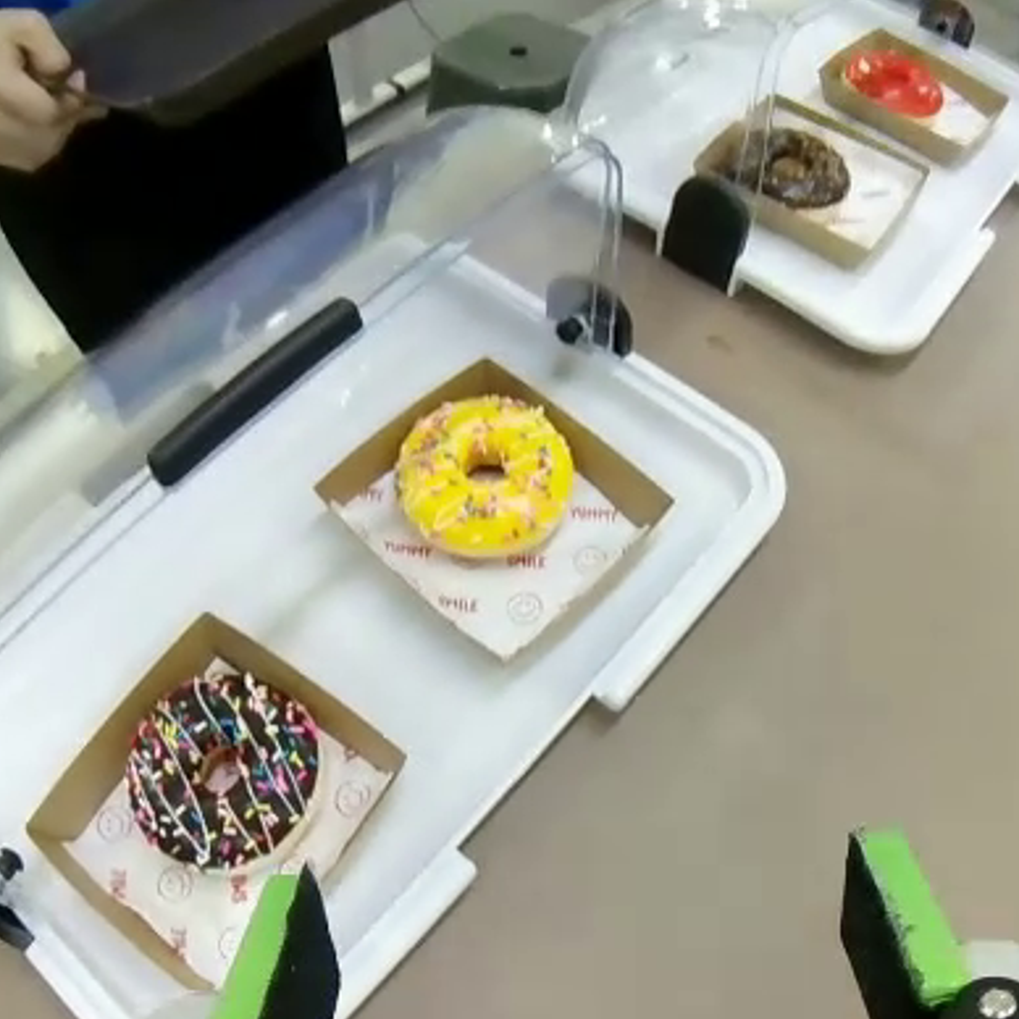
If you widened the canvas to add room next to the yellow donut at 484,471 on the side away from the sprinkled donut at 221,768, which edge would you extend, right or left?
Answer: right
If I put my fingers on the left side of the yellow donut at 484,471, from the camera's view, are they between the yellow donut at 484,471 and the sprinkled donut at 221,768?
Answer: yes
